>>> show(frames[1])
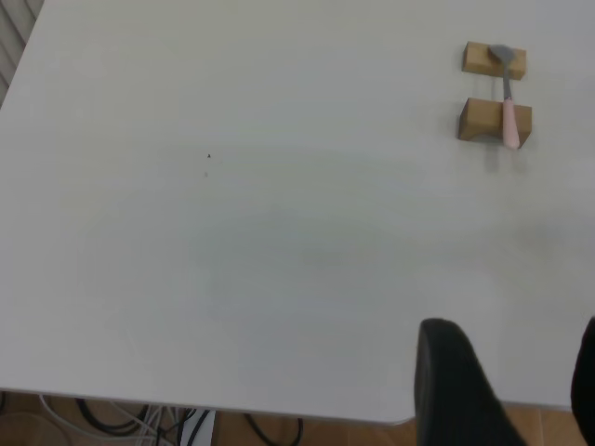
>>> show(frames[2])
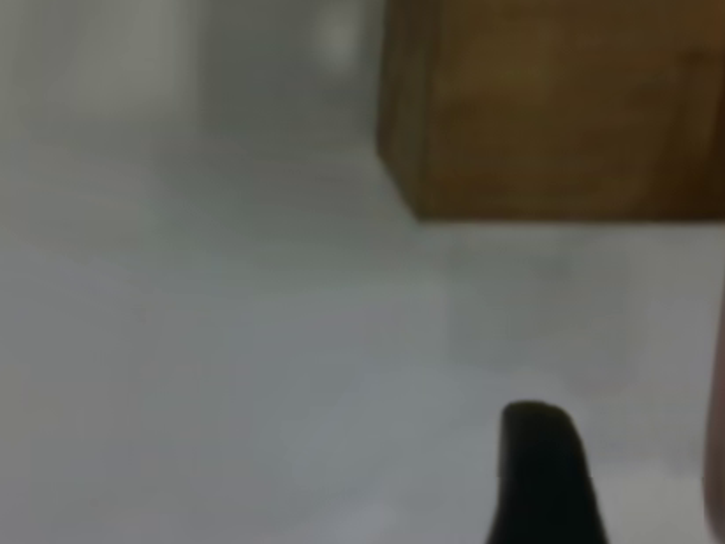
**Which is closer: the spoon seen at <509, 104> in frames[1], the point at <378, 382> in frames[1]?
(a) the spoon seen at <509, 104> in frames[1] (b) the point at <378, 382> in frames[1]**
b

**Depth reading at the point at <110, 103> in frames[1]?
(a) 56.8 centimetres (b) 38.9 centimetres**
a

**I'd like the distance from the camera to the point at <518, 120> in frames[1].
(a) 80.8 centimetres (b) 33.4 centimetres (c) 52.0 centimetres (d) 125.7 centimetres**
c

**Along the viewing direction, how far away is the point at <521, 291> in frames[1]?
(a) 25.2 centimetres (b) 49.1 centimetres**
b

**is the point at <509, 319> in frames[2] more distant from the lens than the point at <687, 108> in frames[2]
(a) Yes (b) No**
a

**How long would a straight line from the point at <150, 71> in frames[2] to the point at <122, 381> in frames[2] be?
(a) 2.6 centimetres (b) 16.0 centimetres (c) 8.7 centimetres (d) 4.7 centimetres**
d

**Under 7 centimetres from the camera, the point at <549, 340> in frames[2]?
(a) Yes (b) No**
b

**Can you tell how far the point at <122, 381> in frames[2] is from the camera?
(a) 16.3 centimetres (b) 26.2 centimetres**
a

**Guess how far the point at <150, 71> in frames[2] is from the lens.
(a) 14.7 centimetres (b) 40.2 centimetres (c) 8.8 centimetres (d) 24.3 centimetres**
a

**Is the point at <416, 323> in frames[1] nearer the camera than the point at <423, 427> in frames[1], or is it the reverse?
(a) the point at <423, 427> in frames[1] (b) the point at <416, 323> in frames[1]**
a

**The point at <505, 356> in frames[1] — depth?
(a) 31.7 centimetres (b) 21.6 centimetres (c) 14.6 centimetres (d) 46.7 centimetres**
d

